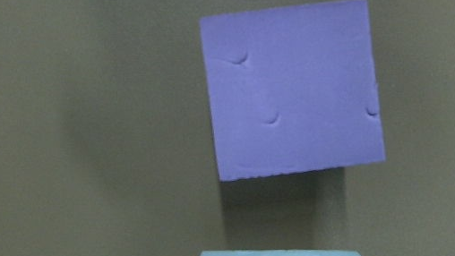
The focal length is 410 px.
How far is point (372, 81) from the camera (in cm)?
15.0
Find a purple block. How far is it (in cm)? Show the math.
Position in the image: (293, 87)
Opposite edges: (209, 99), (374, 79)
Span in pixels = √((374 − 209)² + (99 − 79)²) = 166 px
Real span ≈ 6.0 cm
Distance from the camera = focal length × real span ÷ span in pixels = 410 × 6.0 ÷ 166 = 14.8 cm
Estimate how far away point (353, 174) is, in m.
0.212
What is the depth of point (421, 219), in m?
0.213
